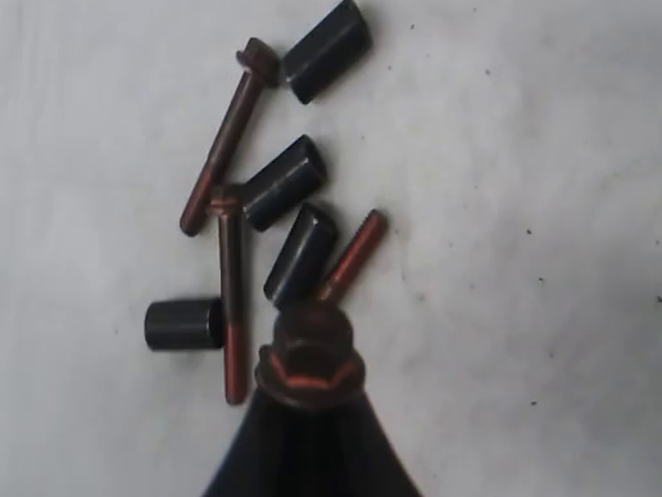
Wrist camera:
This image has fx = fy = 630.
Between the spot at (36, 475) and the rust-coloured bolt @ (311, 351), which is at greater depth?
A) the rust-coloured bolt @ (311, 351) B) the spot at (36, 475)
B) the spot at (36, 475)
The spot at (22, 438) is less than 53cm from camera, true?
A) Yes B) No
A) Yes
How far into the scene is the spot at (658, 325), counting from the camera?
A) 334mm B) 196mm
B) 196mm
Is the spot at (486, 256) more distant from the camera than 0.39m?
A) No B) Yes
A) No
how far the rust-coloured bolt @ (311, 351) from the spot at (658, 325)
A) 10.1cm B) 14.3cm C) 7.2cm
B) 14.3cm
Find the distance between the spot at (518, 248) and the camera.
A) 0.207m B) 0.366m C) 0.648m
A) 0.207m
